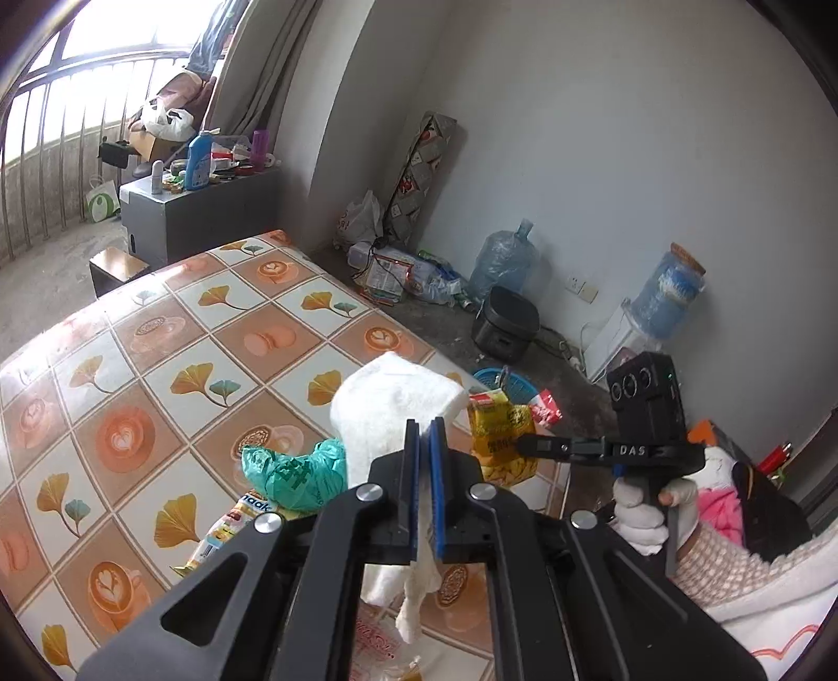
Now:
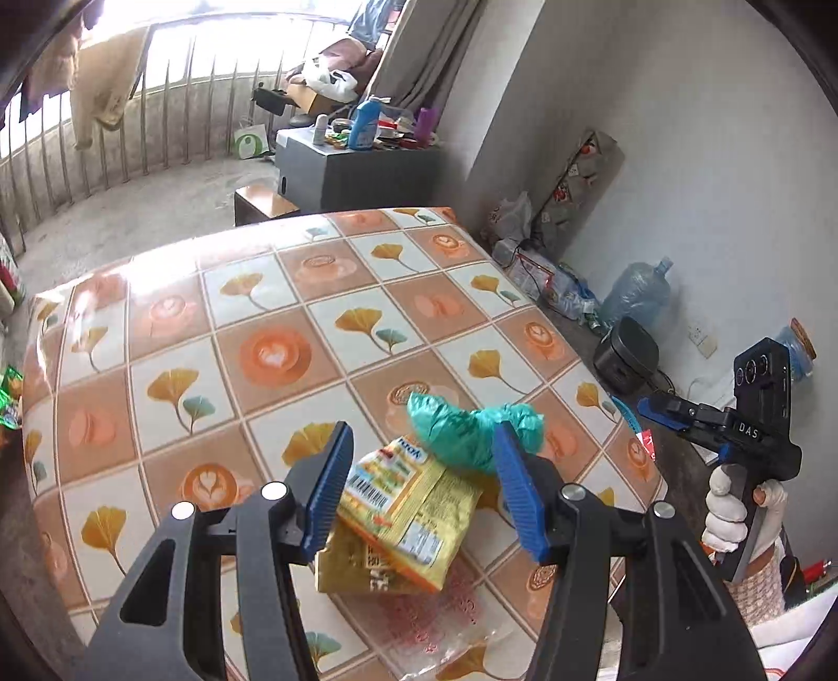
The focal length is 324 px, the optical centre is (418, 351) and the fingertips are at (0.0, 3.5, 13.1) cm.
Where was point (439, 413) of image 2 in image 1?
[267, 469]
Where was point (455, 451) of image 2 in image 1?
[300, 499]
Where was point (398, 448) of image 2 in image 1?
[245, 506]
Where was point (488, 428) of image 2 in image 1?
[325, 467]
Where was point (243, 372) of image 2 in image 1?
[103, 463]
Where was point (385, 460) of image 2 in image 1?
[233, 523]
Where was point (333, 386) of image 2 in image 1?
[180, 456]
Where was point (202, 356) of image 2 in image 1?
[68, 457]
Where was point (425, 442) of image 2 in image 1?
[267, 497]
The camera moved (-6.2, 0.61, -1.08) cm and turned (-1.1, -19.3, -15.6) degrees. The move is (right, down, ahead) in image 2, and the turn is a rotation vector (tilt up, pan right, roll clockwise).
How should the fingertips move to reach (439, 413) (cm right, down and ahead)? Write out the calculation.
Match in image 1: (267, 469)
Lens distortion: too large to triangulate
Depth by eye ≈ 22.6 cm
Right of the camera = (x - centre x) · depth / focal length = (439 - 418) · 22.6 / 324 = 1.5 cm
Down from the camera = (y - centre y) · depth / focal length = (413 - 351) · 22.6 / 324 = 4.3 cm
Offset = (right, down, depth) - fingertips = (1.5, 4.3, 22.6) - (0.0, 3.5, 13.1) = (1.5, 0.8, 9.5) cm
Is that point where the fingertips would close? no
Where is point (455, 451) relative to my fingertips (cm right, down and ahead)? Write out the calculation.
Match in image 1: (300, 499)
Lens distortion: too large to triangulate
Depth by eye ≈ 22.5 cm
Right of the camera ≈ 2.7 cm
Down from the camera ≈ 7.2 cm
Offset = (right, down, depth) - fingertips = (2.7, 7.2, 22.5) - (0.0, 3.5, 13.1) = (2.7, 3.7, 9.4) cm
Is that point where the fingertips would close? no
